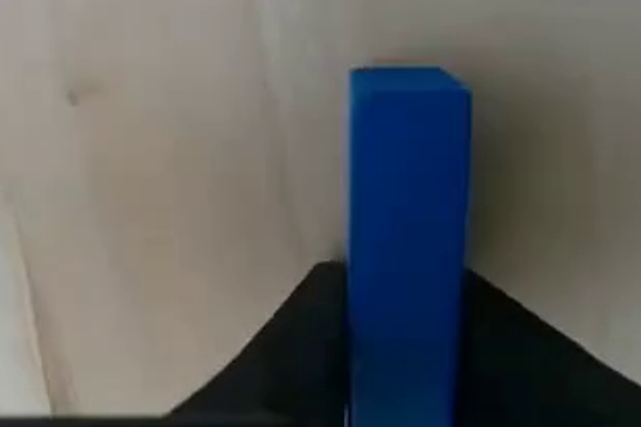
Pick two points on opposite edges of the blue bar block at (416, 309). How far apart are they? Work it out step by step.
Real size: about 1.4 cm
Endpoints: (348, 309), (460, 310)
Apparent size = sqrt((460 - 348)^2 + (310 - 309)^2) = 112 px
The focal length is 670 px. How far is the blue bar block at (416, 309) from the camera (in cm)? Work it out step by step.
Depth = focal length * real size / apparent size = 670 * 1.4 / 112 = 8.4 cm
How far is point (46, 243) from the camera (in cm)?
10.9
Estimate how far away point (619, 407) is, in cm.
6.2
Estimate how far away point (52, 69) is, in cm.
10.1
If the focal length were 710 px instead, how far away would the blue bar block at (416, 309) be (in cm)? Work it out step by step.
Depth = focal length * real size / apparent size = 710 * 1.4 / 112 = 8.9 cm
